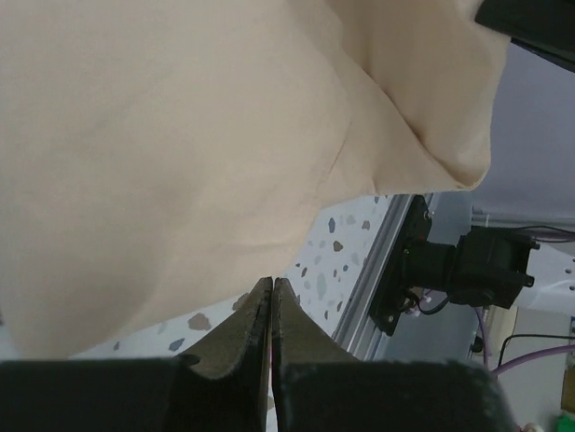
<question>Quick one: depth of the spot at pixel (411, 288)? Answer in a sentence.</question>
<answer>In this image, the depth of the spot at pixel (411, 288) is roughly 19.3 in.</answer>
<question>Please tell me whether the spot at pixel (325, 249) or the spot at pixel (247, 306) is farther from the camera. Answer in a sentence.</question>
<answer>Measured from the camera, the farther of the spot at pixel (325, 249) and the spot at pixel (247, 306) is the spot at pixel (325, 249).</answer>
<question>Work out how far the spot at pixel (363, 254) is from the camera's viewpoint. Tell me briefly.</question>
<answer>The spot at pixel (363, 254) sits 16.9 in from the camera.</answer>
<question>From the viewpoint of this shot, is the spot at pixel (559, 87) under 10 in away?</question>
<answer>No.</answer>
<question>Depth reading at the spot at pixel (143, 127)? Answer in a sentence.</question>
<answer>Along the camera's viewing axis, the spot at pixel (143, 127) is 7.9 in out.</answer>
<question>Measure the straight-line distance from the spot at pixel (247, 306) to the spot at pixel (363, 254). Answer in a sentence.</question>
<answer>Between the spot at pixel (247, 306) and the spot at pixel (363, 254), the distance is 13.3 in.</answer>
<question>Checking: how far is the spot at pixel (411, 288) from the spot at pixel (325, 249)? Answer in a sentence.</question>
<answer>The direct distance between the spot at pixel (411, 288) and the spot at pixel (325, 249) works out to 7.6 in.</answer>
